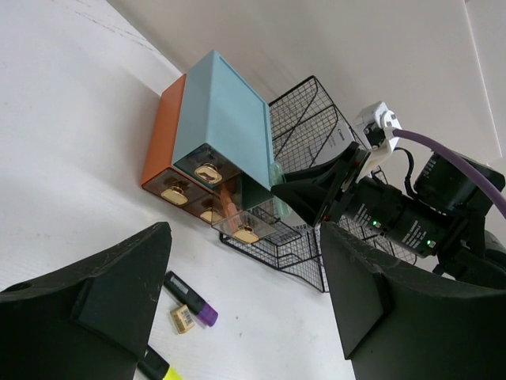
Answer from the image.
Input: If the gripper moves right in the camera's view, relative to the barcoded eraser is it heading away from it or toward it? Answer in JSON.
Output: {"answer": "away from it"}
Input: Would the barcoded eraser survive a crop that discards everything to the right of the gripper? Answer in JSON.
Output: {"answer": "yes"}
